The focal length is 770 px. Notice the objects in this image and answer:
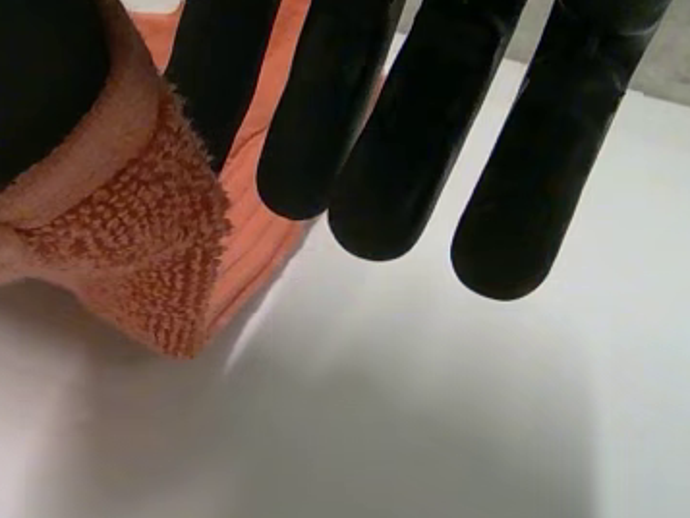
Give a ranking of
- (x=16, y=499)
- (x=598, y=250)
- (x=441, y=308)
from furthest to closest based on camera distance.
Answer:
(x=598, y=250) > (x=441, y=308) > (x=16, y=499)

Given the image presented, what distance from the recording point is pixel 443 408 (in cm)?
19.7

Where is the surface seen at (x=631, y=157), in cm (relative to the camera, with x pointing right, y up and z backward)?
(15.8, 5.6, -44.2)

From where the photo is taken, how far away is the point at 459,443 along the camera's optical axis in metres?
0.186

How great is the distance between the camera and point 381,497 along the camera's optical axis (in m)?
0.165

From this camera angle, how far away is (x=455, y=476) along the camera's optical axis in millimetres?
176

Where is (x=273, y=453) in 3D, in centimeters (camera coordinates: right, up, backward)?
(-1.6, -4.4, -17.0)

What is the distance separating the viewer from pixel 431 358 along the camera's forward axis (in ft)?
0.705

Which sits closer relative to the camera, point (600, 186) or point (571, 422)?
point (571, 422)

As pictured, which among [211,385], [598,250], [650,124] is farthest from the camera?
[650,124]

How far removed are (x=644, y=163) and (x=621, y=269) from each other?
169 mm

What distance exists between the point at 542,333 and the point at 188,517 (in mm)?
130

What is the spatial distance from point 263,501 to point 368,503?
0.074 ft

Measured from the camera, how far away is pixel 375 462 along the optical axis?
0.175 meters

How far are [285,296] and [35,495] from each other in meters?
0.098

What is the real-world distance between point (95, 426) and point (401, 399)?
0.251 feet

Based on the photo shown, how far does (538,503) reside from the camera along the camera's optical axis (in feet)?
0.571

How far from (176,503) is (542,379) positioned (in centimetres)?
11.1

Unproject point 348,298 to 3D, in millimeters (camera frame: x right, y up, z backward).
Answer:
(1, -12, -232)

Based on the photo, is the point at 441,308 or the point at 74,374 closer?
the point at 74,374

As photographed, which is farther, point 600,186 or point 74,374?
point 600,186

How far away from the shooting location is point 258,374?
193mm

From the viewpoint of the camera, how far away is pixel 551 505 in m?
0.175
